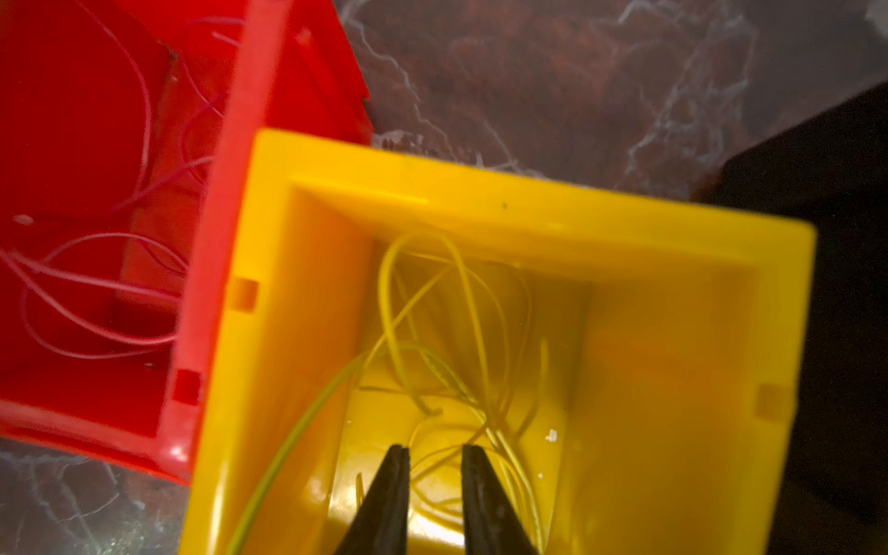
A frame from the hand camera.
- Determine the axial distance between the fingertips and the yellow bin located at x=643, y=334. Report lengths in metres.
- approximately 0.019 metres
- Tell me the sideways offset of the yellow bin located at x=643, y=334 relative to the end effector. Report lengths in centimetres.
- 6.5 centimetres to the right
